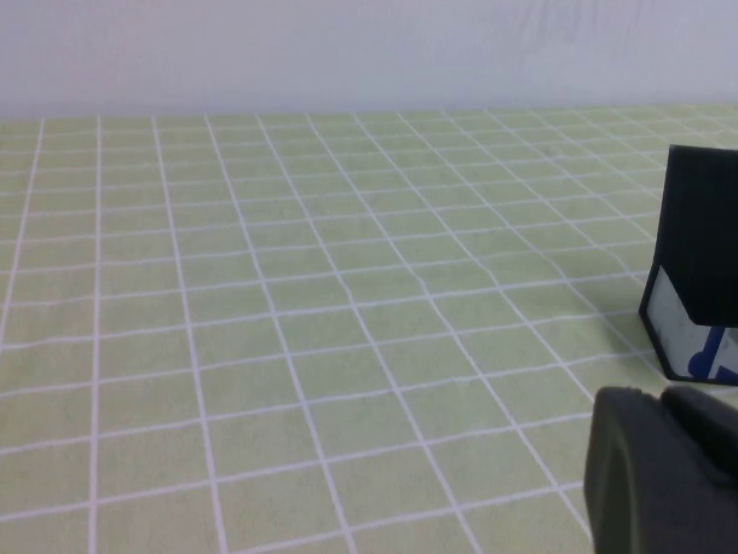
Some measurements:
**What's the range from the camera to the case @ (x=715, y=266)?**
roughly 417 millimeters

**What's the range from the camera to the point at (x=547, y=64)?**
roughly 799 millimeters

**What's the range from the camera to the point at (x=207, y=361)?**
roughly 388 millimeters

